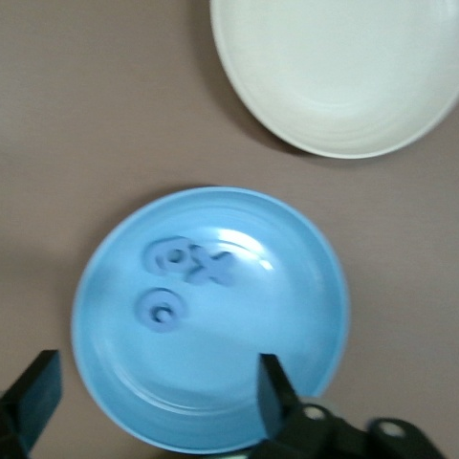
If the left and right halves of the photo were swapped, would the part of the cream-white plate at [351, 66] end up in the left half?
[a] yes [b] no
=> [a]
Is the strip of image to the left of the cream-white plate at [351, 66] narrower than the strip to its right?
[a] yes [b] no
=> [b]
